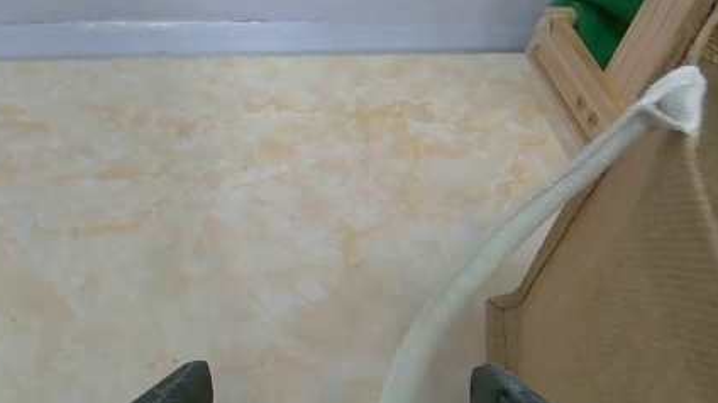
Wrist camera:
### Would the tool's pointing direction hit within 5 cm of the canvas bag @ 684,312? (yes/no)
No.

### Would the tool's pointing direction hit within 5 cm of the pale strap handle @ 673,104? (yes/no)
No.

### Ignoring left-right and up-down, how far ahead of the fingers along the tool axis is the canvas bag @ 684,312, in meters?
Approximately 0.04 m.

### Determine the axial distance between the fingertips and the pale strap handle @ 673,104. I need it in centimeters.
Approximately 11 cm.

